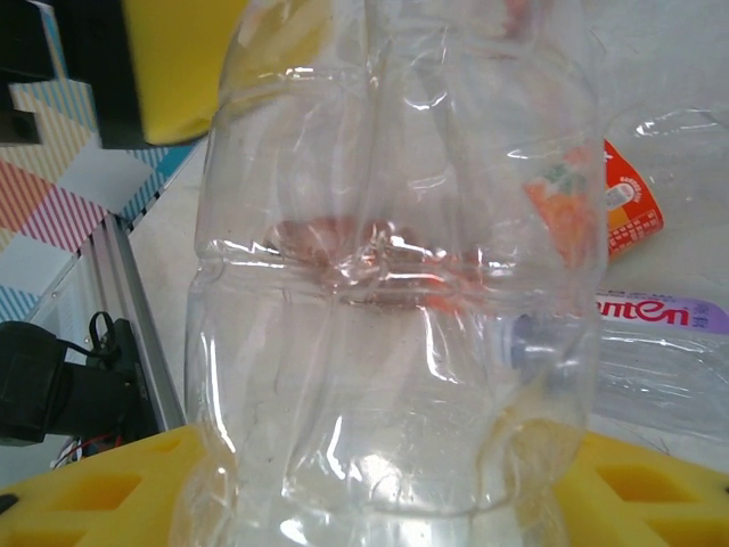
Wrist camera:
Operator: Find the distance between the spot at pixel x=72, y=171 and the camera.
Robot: 0.574 m
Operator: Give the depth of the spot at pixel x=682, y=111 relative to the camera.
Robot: 0.246 m
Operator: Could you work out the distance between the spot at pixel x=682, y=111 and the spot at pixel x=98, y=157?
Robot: 0.622 m
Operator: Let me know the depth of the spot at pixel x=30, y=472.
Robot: 0.500 m
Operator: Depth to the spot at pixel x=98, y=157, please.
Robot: 0.581 m
